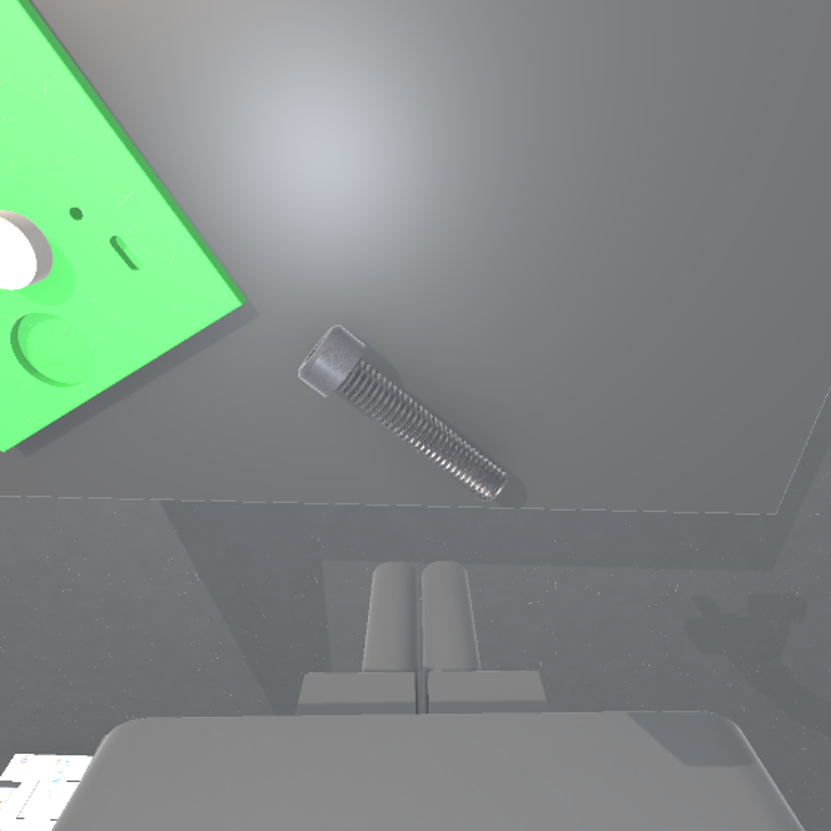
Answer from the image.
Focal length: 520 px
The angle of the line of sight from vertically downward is 28 deg.
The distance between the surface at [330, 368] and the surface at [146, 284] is 0.093 m.
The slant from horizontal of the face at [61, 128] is 0 deg.
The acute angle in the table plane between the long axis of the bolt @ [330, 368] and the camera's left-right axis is 41 deg.
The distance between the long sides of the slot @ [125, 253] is 0.006 m.
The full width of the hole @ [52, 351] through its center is 0.039 m.
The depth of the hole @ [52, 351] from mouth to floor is 0.005 m.
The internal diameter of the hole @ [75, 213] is 0.006 m.
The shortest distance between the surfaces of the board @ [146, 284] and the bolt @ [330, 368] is 0.038 m.
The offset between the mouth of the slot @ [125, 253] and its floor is 0.005 m.
